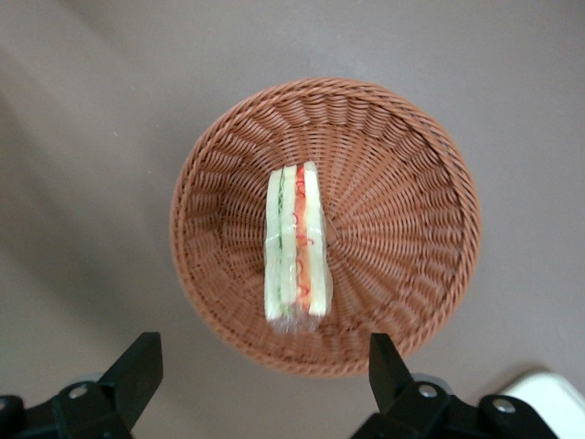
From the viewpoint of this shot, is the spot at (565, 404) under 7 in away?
No
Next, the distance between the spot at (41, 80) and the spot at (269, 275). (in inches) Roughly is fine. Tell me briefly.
13 in or so.
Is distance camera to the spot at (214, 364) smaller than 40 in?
Yes
